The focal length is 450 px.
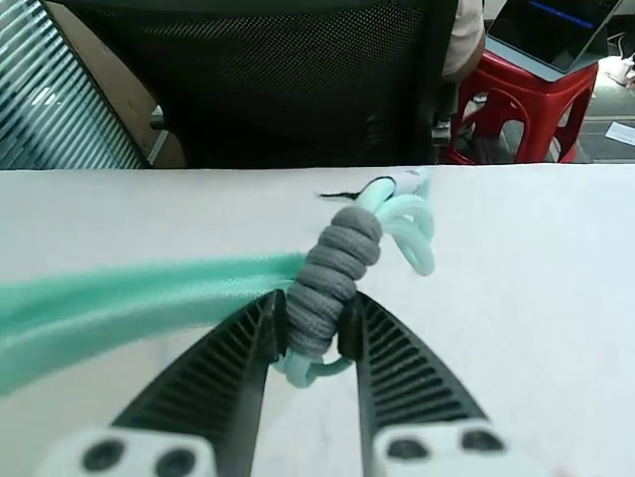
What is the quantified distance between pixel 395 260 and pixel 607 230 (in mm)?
202

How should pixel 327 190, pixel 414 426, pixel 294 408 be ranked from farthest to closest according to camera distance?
pixel 327 190, pixel 294 408, pixel 414 426

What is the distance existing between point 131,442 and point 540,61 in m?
1.437

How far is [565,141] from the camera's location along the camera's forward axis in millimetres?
1534

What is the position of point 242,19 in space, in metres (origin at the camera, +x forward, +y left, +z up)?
(0.452, 0.087, 0.221)

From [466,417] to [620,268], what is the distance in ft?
1.267

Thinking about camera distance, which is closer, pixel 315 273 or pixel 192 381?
pixel 192 381

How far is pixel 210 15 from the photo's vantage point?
44.7cm

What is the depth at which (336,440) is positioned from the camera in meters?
0.327

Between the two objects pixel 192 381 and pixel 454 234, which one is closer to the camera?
pixel 192 381

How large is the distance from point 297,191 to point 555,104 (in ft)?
3.464

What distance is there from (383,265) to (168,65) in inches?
13.78

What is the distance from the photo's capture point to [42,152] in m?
1.044

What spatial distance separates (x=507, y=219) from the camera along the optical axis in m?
0.439

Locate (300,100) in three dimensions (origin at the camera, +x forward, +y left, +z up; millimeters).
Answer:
(576, 37, 177)

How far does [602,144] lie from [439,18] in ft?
4.840

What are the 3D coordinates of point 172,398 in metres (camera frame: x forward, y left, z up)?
(0.091, 0.032, -0.032)

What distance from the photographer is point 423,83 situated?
24.01 inches

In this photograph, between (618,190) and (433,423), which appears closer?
(433,423)

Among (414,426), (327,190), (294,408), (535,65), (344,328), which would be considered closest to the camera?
(414,426)

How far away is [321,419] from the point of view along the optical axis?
0.337 meters

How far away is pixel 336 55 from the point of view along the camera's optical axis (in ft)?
1.681

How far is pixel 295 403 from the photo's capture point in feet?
1.133
